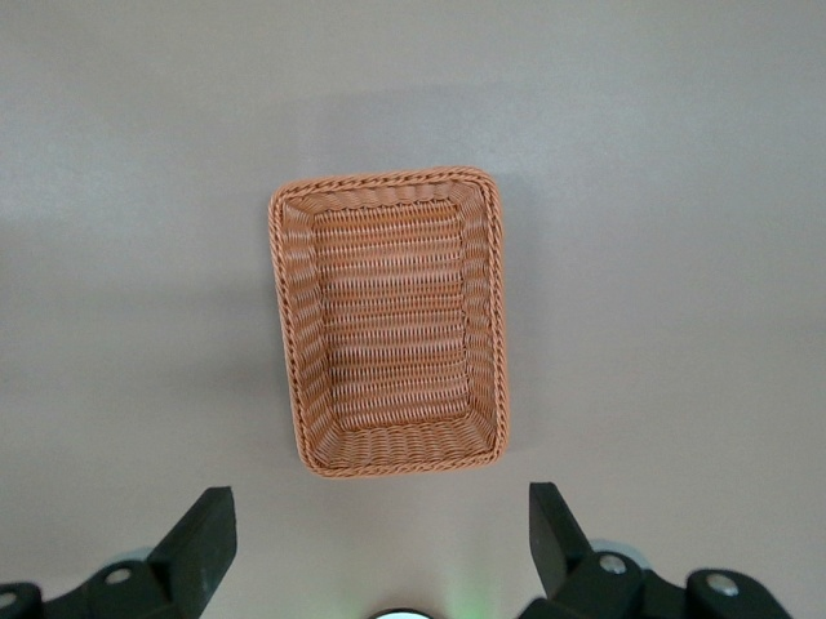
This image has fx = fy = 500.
### What would you say the width of the basket is? (Unit: m)
0.240 meters

